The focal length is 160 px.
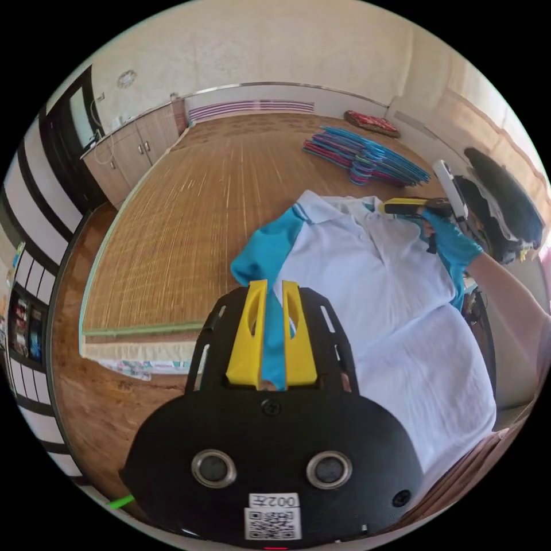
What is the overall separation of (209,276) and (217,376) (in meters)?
0.257

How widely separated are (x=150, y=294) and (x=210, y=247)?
0.162m

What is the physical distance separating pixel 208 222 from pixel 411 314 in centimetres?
49.2

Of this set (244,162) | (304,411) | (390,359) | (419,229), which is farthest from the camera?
(244,162)

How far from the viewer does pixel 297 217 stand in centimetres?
32.7

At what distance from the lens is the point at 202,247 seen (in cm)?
32.1

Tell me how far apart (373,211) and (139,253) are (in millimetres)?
619

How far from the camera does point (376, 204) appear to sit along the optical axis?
36.7 cm

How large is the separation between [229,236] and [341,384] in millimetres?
341

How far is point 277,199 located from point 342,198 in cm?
17.8

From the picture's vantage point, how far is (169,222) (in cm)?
36.3

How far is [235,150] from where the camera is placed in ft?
1.944

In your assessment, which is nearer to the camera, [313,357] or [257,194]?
[313,357]

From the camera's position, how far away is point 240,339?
76 mm

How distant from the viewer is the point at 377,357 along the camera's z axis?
22.3 centimetres

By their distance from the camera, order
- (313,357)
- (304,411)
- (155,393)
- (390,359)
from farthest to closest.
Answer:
(155,393), (390,359), (313,357), (304,411)

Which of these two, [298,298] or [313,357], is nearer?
[313,357]

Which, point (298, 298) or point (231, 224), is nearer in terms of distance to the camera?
point (298, 298)

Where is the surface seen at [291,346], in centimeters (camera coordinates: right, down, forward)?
(0.6, 3.2, 7.3)

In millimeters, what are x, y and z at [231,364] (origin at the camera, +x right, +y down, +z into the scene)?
(-21, 37, 64)

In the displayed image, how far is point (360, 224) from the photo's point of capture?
34.7 centimetres

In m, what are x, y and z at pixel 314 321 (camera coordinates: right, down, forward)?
(0.019, 0.022, 0.085)

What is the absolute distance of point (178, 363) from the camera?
23.3cm
